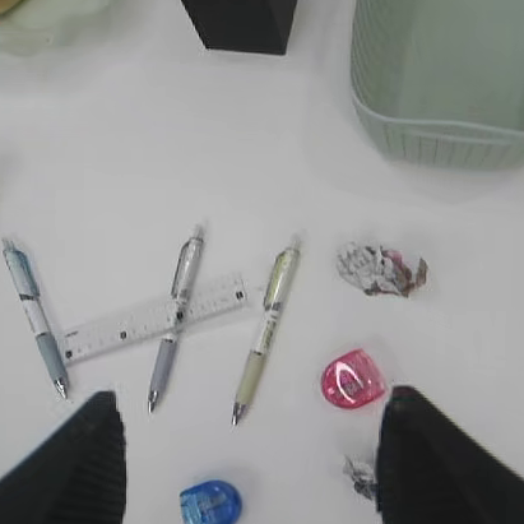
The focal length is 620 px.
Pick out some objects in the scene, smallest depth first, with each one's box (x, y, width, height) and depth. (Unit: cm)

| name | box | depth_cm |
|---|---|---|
| crumpled candy wrapper | [337, 242, 91, 55] | 45.8 |
| pen | [232, 238, 68, 188] | 46.8 |
| clear plastic ruler | [59, 274, 190, 91] | 48.3 |
| pen | [148, 226, 56, 187] | 48.8 |
| pen | [3, 240, 66, 159] | 52.0 |

